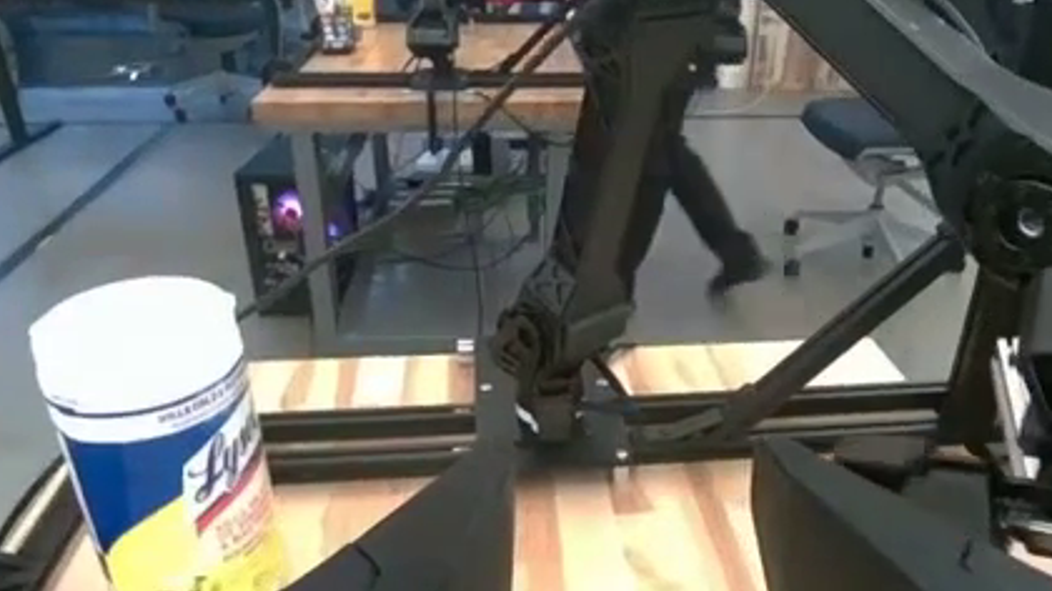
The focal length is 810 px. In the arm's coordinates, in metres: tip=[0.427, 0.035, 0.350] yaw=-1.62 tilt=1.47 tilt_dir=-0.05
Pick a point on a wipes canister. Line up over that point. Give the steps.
Wipes canister: pixel (139, 351)
Spot straight below the gripper: below the picture
Error right in the picture ~ -0.240 m
Error up in the picture ~ 0.287 m
Picture right, in the arm's axes = (cos(yaw), sin(yaw)) = (cos(-1.62), sin(-1.62)) = (-0.049, -0.999)
Picture up, in the arm's axes = (-sin(yaw), cos(yaw)) = (0.999, -0.049)
Move = error right * picture right + error up * picture up = -0.240 * (-0.049, -0.999) + 0.287 * (0.999, -0.049) = (0.298, 0.226) m
New position = tip + move = (0.427, 0.035) + (0.298, 0.226) = (0.725, 0.261) m
Length of the move = sqrt(0.298**2 + 0.226**2) = 0.374 m
Lined up to begin with (within 0.02 m)? 0.374 >= 0.02, so no
